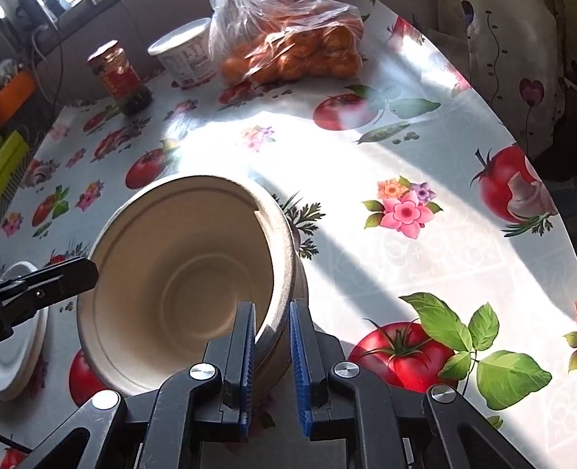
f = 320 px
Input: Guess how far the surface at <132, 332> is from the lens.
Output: That's 16.7 centimetres.
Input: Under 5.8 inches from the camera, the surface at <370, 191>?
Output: no
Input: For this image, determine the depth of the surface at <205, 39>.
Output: Approximately 41.2 centimetres.
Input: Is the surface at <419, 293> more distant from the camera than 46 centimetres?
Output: no
